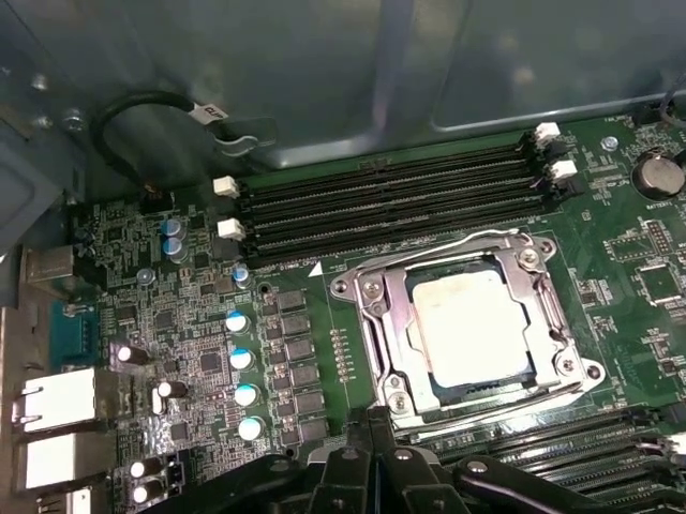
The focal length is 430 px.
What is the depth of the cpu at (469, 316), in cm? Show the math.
Actual size: about 4.4 cm
Edge pixels: (460, 273), (483, 382)
Size in pixels = sqrt((483 - 460)^2 + (382 - 273)^2) = 111 px
Distance from the camera = focal length * actual size / size in pixels = 430 * 4.4 / 111 = 17.0 cm
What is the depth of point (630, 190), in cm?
20.2
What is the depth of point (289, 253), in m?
0.18
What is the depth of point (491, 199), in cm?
19.5
